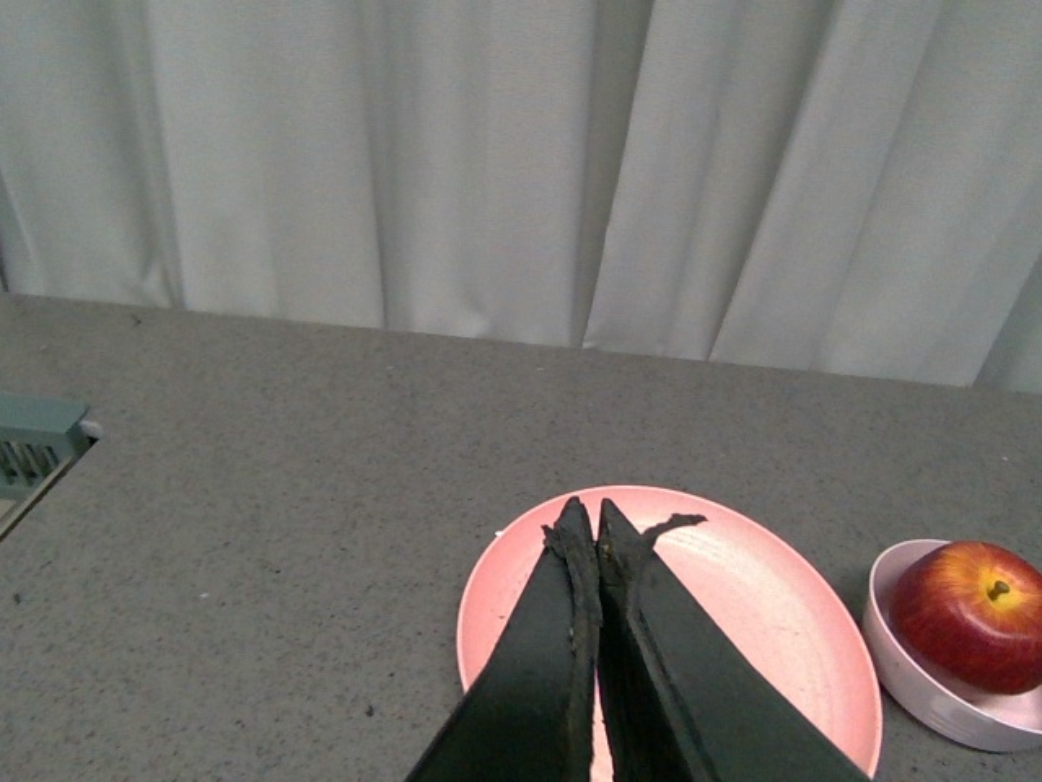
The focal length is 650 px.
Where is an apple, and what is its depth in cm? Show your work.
Location: (967, 601)
Edges: (966, 541), (966, 683)
Span in the image = 683 - 541 = 142 px
Real span: about 7.4 cm
Depth = focal length * real span / span in the image = 650 * 7.4 / 142 = 33.9 cm
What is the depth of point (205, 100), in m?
0.540
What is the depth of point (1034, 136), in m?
0.507
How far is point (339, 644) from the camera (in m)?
0.373
